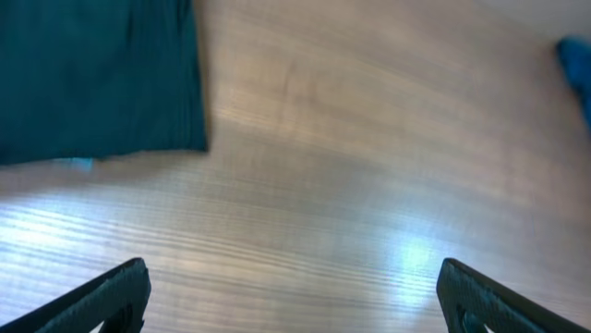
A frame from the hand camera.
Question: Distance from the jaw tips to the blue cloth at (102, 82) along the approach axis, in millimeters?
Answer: Around 145 millimeters

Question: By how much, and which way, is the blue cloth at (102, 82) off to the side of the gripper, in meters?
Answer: 0.138 meters left

